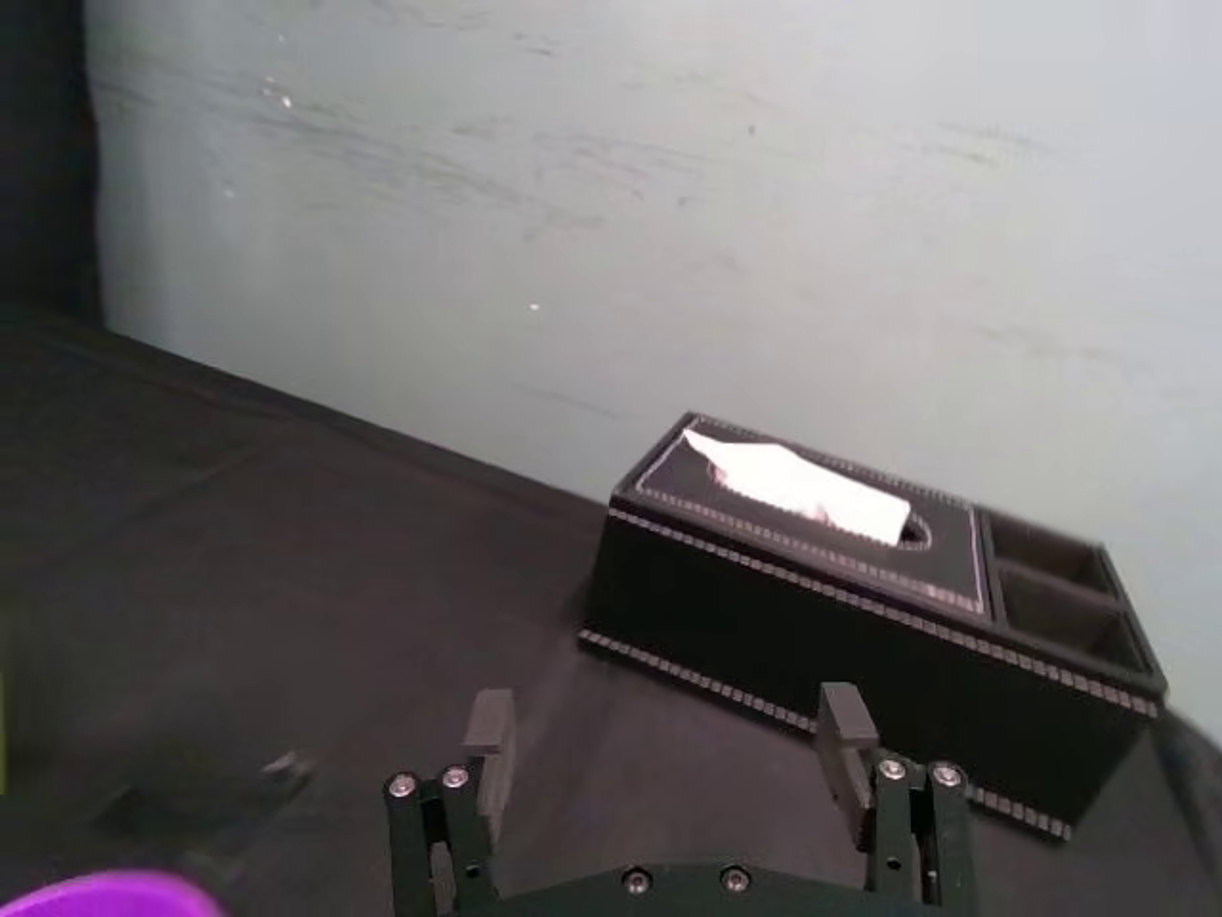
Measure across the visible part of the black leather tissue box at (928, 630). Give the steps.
Real size ≈ 23.8 cm
Edges: (609, 500), (1150, 721)
Apparent size = √((1150 - 609)² + (721 - 500)²) = 584 px
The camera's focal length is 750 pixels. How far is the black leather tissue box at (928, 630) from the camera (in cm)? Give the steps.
Depth = focal length × real size / apparent size = 750 × 23.8 / 584 = 30.6 cm
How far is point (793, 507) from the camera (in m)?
0.369
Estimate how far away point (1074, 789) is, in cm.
31.8
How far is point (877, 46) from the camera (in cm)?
58.7
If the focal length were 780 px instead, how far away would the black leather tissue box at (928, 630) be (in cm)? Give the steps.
Depth = focal length × real size / apparent size = 780 × 23.8 / 584 = 31.8 cm
